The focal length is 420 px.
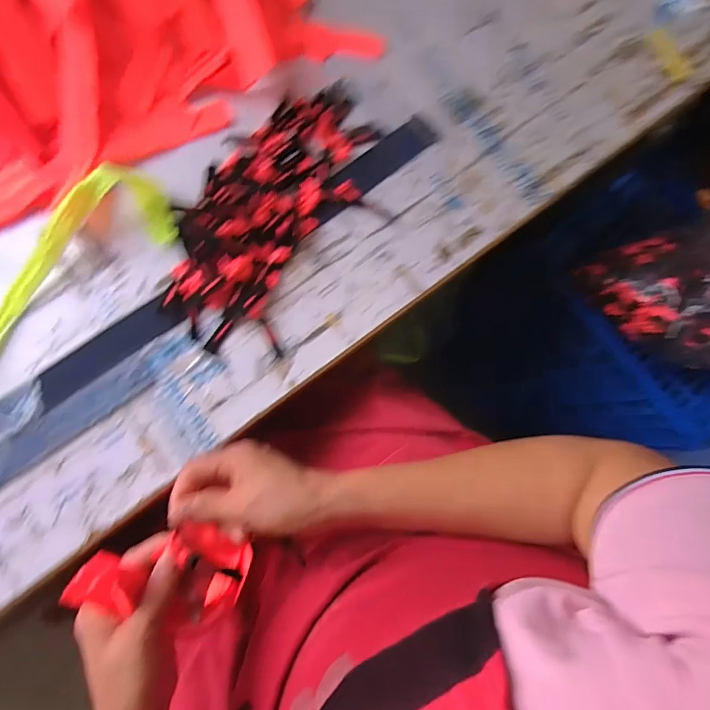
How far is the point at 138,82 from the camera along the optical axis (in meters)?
0.441

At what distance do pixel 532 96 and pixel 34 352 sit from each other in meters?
0.604

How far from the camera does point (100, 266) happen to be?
0.423 meters

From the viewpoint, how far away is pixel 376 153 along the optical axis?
47.3 cm

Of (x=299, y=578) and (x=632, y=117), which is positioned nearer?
(x=299, y=578)

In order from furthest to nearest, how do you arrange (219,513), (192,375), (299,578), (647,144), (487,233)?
(647,144), (487,233), (192,375), (299,578), (219,513)

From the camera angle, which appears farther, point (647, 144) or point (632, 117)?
point (647, 144)

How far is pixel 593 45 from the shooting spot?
522mm

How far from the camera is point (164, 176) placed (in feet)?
1.393

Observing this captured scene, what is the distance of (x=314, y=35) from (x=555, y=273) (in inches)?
19.19

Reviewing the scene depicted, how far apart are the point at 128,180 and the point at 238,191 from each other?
0.107m

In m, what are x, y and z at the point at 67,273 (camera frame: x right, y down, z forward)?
(-0.289, -0.081, 0.411)

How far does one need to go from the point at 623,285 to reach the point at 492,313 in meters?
0.214

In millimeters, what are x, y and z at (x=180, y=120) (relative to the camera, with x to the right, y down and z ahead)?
(-194, -258, 464)

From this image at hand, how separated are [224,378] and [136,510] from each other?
148 millimetres

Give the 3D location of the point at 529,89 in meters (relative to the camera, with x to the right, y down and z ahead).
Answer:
(0.201, -0.307, 0.506)

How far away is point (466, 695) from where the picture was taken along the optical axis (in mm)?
179

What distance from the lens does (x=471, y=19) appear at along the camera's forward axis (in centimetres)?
52.5

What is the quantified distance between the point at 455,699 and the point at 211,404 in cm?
31.1

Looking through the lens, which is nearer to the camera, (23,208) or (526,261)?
(23,208)

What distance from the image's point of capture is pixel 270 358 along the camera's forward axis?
0.421 meters

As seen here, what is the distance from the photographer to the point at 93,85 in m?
0.418

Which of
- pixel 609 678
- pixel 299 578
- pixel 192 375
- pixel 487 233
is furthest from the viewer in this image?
pixel 487 233
